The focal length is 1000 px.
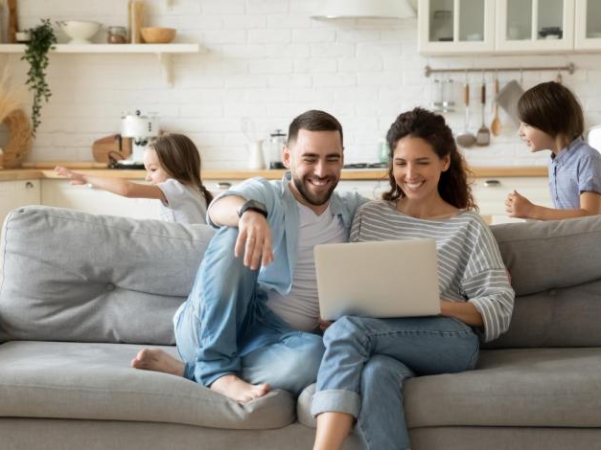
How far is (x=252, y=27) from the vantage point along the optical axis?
19.5ft

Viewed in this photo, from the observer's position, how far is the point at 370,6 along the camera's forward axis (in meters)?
5.47

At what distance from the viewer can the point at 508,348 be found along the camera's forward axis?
2.82 meters

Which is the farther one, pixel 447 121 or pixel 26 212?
pixel 447 121

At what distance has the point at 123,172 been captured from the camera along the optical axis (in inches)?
217

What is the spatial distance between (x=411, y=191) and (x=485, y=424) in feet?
2.35

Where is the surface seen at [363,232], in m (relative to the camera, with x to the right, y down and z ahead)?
(0.18, 0.02, 2.82)

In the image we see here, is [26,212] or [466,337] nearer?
[466,337]

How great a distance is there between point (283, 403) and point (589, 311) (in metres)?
0.96

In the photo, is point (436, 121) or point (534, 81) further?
point (534, 81)

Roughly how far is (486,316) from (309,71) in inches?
141

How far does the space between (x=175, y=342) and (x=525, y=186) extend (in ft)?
9.42

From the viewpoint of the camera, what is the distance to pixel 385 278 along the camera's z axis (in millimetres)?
2396

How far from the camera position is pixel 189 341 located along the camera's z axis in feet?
8.65

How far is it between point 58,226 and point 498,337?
1328mm

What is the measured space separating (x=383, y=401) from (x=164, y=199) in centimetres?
166

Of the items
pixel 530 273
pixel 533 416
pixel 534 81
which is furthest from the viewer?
pixel 534 81

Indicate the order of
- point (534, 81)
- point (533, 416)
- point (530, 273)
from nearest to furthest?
1. point (533, 416)
2. point (530, 273)
3. point (534, 81)

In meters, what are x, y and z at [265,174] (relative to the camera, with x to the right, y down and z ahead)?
(-0.19, -0.27, 5.38)

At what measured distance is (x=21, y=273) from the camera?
2960 millimetres

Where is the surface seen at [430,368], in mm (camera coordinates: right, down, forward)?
(324, 356, 2480)

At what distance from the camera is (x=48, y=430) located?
2511 mm

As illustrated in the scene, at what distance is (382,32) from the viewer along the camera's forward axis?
586cm
